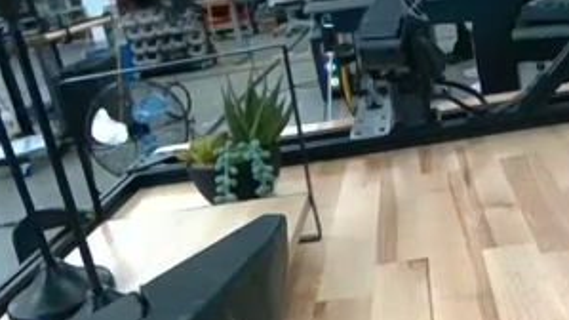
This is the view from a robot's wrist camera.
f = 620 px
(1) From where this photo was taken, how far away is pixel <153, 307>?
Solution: 7.6 cm
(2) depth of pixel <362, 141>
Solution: 73.4 cm
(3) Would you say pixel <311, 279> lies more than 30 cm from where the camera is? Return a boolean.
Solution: true
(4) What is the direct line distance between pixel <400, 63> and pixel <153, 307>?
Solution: 65.8 cm
